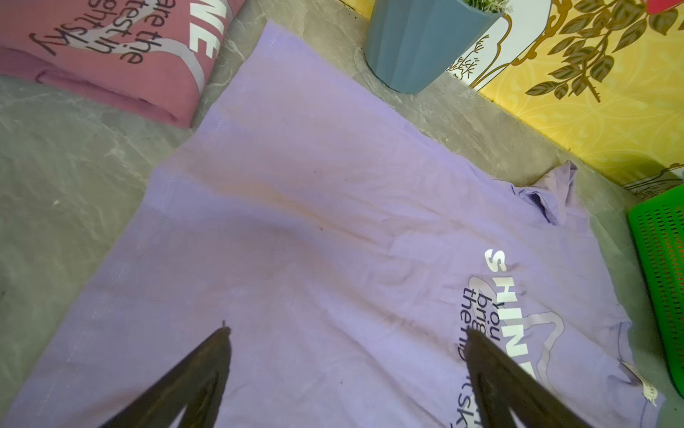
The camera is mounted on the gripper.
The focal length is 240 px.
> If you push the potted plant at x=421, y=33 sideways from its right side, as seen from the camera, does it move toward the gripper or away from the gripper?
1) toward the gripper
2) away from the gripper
1)
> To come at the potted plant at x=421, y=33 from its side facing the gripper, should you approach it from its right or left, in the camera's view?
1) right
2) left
2)
